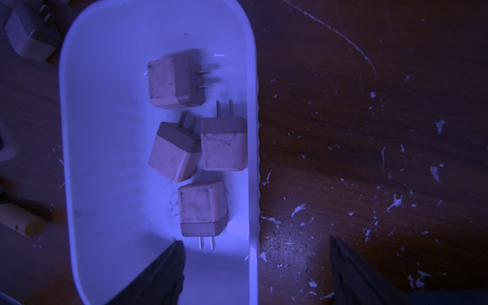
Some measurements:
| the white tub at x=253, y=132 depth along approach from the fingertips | 0.04 metres. |
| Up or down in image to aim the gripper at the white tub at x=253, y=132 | Up. |
